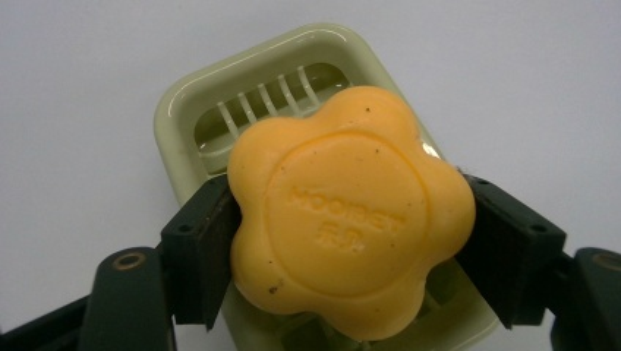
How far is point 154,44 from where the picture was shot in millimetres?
159

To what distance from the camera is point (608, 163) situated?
138 millimetres

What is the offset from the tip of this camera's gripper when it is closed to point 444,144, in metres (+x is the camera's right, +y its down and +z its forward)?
(0.050, -0.022, 0.029)

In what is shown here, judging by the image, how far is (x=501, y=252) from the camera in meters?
0.07

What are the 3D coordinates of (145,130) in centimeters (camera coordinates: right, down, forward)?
(-7.6, -2.1, 14.6)

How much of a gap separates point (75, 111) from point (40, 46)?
0.148 ft

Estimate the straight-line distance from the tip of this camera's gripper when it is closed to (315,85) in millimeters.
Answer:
52

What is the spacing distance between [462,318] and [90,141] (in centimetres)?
16.7

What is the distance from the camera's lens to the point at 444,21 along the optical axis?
16.0cm

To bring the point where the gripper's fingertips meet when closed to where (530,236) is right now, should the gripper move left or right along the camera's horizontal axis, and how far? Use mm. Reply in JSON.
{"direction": "right", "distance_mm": 36}

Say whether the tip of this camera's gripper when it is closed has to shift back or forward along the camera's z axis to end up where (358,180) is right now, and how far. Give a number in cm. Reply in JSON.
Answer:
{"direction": "back", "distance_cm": 4.6}

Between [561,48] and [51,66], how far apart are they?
9.92 inches

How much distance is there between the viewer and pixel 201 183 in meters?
0.11

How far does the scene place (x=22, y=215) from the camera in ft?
0.45

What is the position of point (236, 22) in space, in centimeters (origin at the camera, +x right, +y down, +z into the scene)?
(-3.8, -7.9, 16.2)

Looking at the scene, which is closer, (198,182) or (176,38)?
(198,182)

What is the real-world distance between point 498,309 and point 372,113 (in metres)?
0.06

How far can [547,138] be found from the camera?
0.14 meters

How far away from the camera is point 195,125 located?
4.87 inches

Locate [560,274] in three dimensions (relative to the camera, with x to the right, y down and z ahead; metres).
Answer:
(0.052, 0.020, 0.065)

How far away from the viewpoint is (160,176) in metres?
0.14

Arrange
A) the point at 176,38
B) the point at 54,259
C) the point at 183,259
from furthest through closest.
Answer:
the point at 176,38 → the point at 54,259 → the point at 183,259

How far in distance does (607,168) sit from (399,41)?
10.8 centimetres

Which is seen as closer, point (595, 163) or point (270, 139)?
point (270, 139)

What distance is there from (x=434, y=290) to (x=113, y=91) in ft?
0.53

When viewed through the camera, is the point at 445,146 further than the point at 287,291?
Yes

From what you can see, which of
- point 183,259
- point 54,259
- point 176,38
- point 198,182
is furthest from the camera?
point 176,38
